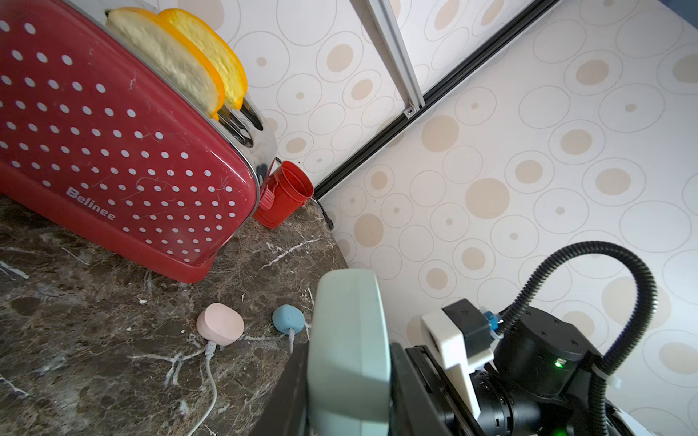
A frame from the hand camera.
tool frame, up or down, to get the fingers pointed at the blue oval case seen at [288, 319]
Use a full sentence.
To aim directly at the blue oval case seen at [288, 319], the end effector must shift, in its own frame, down.
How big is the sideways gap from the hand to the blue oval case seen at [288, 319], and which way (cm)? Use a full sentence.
The side offset from the fingertips to the blue oval case works out to 9.8cm to the left.
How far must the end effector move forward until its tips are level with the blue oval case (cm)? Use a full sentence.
For the fingertips to be even with the blue oval case, the arm must advance 23.8cm.
